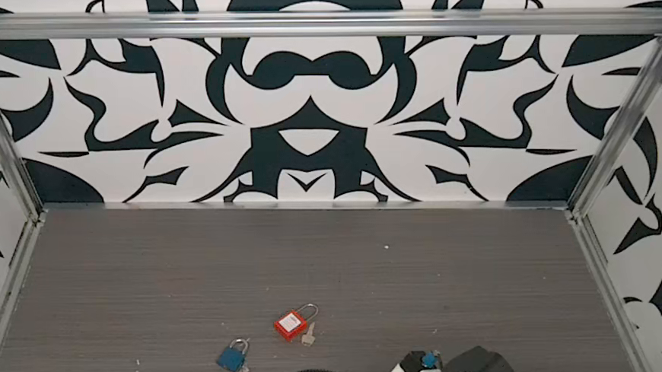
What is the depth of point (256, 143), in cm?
117.1
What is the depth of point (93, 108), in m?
1.103
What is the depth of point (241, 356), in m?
0.998
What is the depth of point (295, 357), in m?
1.018
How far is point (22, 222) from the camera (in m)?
1.273
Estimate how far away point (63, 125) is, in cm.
112.4
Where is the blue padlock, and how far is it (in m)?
(232, 357), 0.998 m
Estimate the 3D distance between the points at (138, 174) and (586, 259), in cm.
95.3
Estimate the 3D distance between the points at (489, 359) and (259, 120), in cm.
70.8
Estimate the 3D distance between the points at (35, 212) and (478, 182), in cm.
97.2
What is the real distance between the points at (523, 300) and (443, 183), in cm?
30.5
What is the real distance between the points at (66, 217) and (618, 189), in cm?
114.6
